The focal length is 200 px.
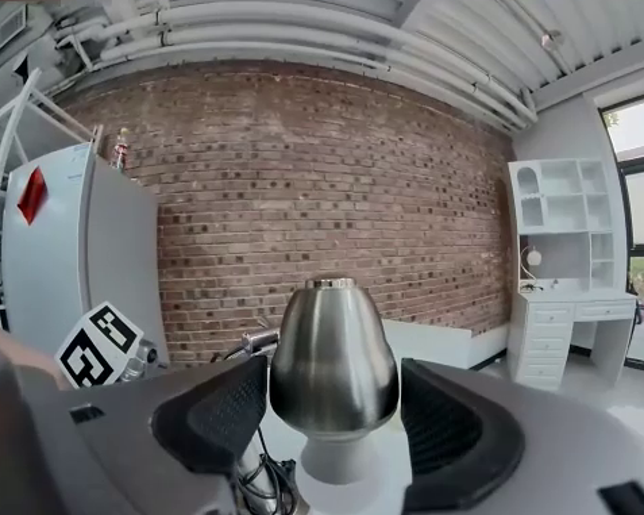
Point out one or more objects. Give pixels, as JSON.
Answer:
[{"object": "table lamp", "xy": [334, 356]}]

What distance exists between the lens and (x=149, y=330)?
2.529 ft

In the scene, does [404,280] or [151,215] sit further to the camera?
[404,280]

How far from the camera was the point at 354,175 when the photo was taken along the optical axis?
49.65 inches

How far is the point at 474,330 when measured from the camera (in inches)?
62.24

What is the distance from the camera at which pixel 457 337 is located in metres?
0.835

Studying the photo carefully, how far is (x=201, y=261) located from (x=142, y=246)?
321 millimetres

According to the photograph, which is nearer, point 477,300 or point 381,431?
point 381,431

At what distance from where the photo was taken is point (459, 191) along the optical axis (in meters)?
1.512

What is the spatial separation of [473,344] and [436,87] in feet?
7.632

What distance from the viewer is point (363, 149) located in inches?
50.44

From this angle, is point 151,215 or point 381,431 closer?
point 381,431

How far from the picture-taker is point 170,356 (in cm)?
97.6

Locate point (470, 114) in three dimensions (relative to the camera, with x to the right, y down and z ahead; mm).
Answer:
(1577, -1539, 1612)

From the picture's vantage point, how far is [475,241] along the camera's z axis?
5.130 ft

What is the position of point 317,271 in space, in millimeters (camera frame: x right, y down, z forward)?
(-24, 80, 1201)

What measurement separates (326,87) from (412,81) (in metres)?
0.795

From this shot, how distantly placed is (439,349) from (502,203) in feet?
6.422
